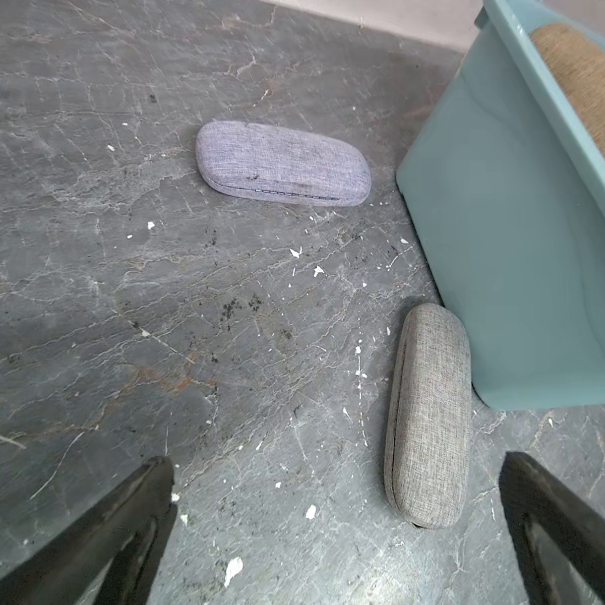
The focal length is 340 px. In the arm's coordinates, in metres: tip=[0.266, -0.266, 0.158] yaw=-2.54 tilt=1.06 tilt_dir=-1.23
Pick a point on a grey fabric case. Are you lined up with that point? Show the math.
Grey fabric case: pixel (257, 160)
Where the gripper would land, going straight down: (242, 494)
Gap right in the picture ≈ -0.027 m, ignoring height (the point only appears right of the landing spot because of the viewpoint)
Gap up in the picture ≈ 0.219 m
Picture right, in the arm's axes = (cos(yaw), sin(yaw)) = (cos(-2.54), sin(-2.54)) = (-0.824, -0.566)
Picture up, in the arm's axes = (-sin(yaw), cos(yaw)) = (0.566, -0.824)
Move = gap right × picture right + gap up × picture up = -0.027 × (-0.824, -0.566) + 0.219 × (0.566, -0.824) = (0.146, -0.165) m
Target = tip + move = (0.266, -0.266) + (0.146, -0.165) = (0.412, -0.431) m
Length of the move = √(0.146² + (-0.165)²) = 0.220 m
Lined up (within 0.02 m)? 0.220 ≥ 0.02, so no
